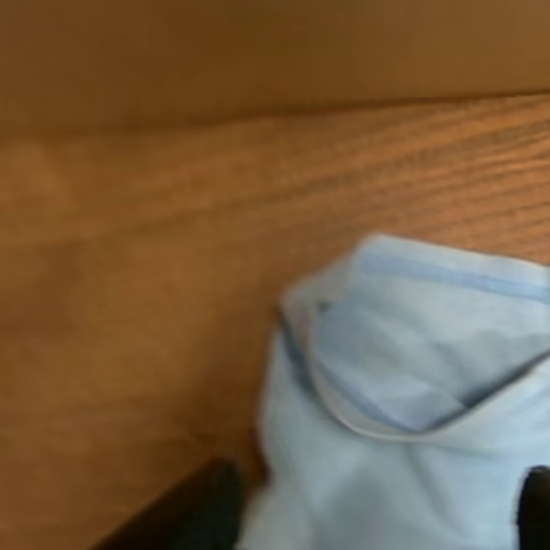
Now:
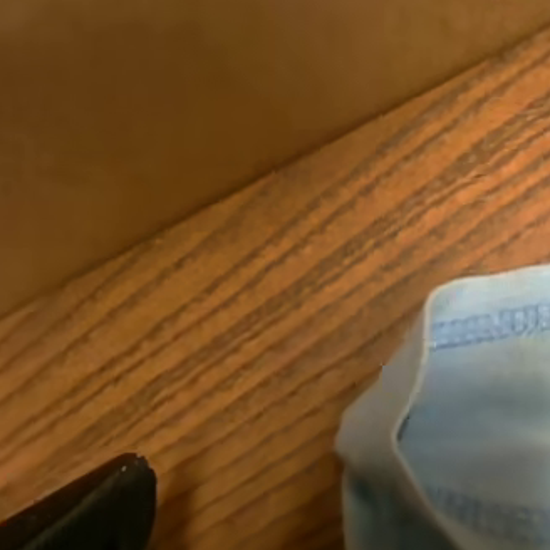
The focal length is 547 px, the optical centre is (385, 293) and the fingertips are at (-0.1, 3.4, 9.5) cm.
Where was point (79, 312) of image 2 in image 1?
[151, 152]
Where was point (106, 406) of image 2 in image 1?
[155, 214]
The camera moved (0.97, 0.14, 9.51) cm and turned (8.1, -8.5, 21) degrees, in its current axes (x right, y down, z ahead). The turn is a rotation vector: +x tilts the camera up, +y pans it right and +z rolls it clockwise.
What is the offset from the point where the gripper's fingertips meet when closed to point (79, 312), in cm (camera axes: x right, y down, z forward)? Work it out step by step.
Match in image 1: (151, 152)
Lens distortion: small
Without the rotation = (151, 152) rotated by (-8.1, 8.5, -21) degrees = (225, 308)
Parallax in x = 225 - 79 = 146 px
Pixels from centre = 225 - 385 = -160 px
Depth = (focal length · move right - pixels from centre · move ahead) / parallax = (547 · 0.97 - (-160) · 9.51) / 146 = (530.59 - (-1521.6)) / 146 = 2052.19 / 146 = 14.1 cm
Right of the camera = (x - centre x) · depth / focal length = (79 - 385) · 14.1 / 547 = -7.9 cm
Down from the camera = (y - centre y) · depth / focal length = (312 - 293) · 14.1 / 547 = 0.5 cm
Offset = (right, down, depth) - fingertips = (-7.9, 0.5, 14.1) - (-0.1, 3.4, 9.5) = (-7.8, -2.9, 4.6) cm
Would closing now pinch that exact spot? no
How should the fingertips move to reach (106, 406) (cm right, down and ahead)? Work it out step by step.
Match in image 1: (155, 214)
Lens distortion: small
Without the rotation = (155, 214) rotated by (-8.1, 8.5, -21) degrees = (246, 361)
Parallax in x = 246 - 106 = 140 px
Pixels from centre = 246 - 385 = -139 px
Depth = (focal length · move right - pixels from centre · move ahead) / parallax = (547 · 0.97 - (-139) · 9.51) / 140 = (530.59 - (-1321.89)) / 140 = 1852.48 / 140 = 13.2 cm
Right of the camera = (x - centre x) · depth / focal length = (106 - 385) · 13.2 / 547 = -6.7 cm
Down from the camera = (y - centre y) · depth / focal length = (406 - 293) · 13.2 / 547 = 2.7 cm
Offset = (right, down, depth) - fingertips = (-6.7, 2.7, 13.2) - (-0.1, 3.4, 9.5) = (-6.6, -0.7, 3.7) cm
Would closing now pinch that exact spot? no
